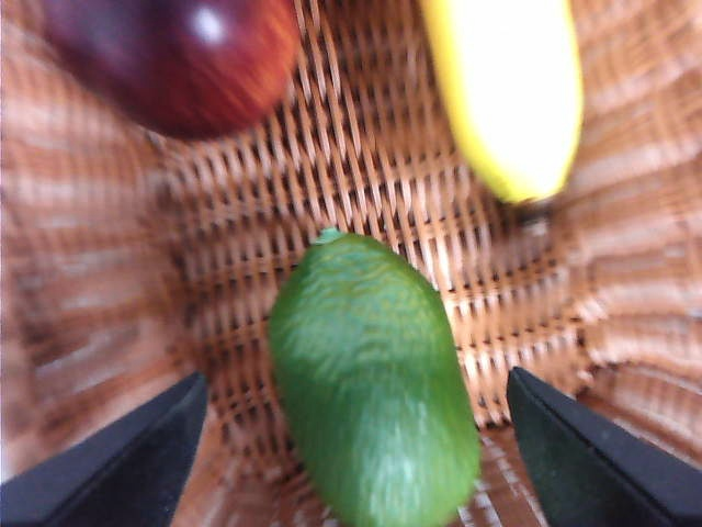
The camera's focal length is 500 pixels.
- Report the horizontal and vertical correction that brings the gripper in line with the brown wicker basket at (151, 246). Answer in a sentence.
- To face the brown wicker basket head-on, the hand should translate 6.7 cm to the left and 2.1 cm up.
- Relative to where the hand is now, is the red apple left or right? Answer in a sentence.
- The lateral correction needed for the red apple is to the left.
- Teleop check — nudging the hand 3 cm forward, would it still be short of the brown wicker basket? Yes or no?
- yes
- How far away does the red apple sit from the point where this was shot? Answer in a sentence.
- The range from the camera to the red apple is 11.9 cm.
